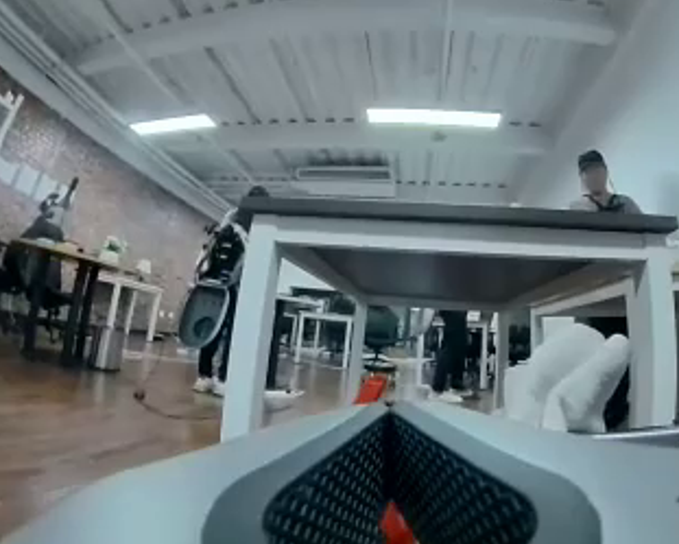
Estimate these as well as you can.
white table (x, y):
<450, 239>
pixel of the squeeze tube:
not visible
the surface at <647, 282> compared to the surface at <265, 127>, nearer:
the surface at <647, 282>
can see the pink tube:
nope
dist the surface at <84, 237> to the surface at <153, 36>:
8 feet
